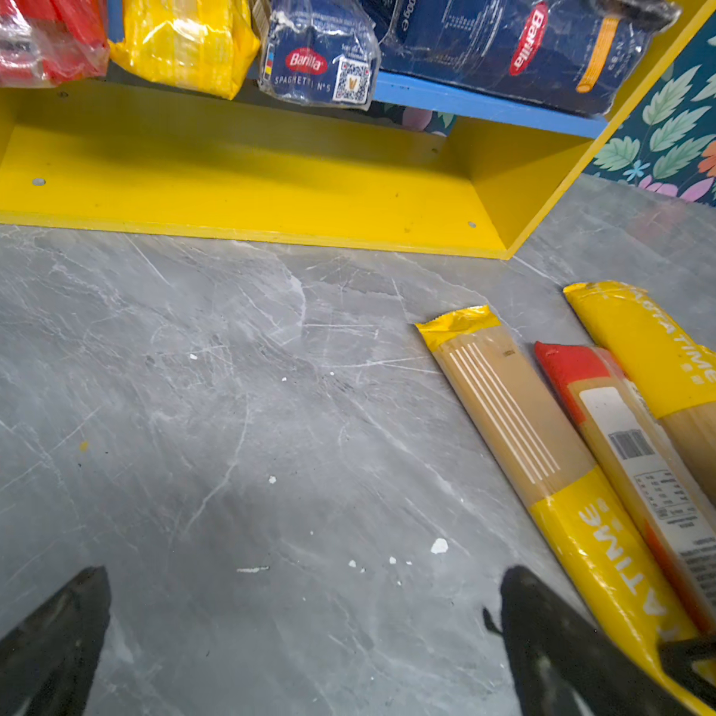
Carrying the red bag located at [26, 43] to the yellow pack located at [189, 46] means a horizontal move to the right in the frame.
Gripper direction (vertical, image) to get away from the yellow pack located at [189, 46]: down.
